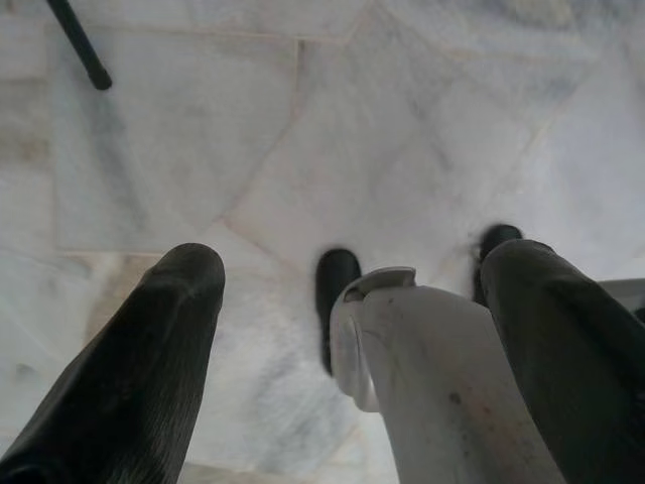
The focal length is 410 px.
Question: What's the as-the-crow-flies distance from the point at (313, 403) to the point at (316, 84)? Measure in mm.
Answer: Roughly 477mm in a straight line.

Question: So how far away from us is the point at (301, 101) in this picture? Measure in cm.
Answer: It's roughly 59cm from the lens.

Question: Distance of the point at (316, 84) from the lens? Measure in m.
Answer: It's about 0.59m away.

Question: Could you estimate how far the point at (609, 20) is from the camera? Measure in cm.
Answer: The depth is 61cm.

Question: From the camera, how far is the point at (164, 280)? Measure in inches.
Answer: Its depth is about 3in.

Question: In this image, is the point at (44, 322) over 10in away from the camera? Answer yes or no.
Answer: Yes

